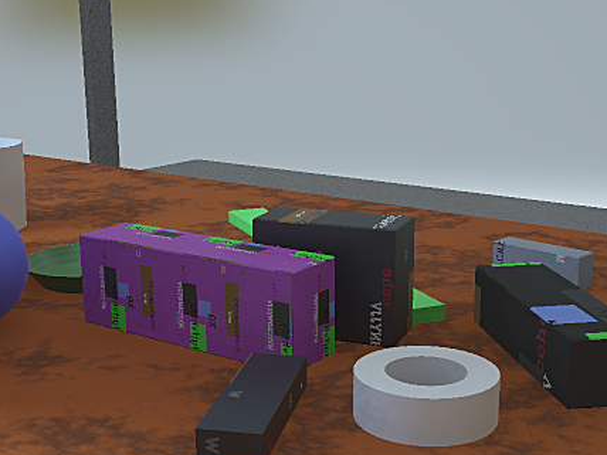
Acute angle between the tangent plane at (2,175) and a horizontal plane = 89 deg
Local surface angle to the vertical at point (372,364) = 90 deg
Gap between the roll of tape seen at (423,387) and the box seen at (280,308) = 4.0 centimeters
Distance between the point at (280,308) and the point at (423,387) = 8.5 centimeters
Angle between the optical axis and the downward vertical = 77 deg
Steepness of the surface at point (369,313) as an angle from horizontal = 90 deg
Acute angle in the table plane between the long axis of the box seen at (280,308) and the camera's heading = 55 deg
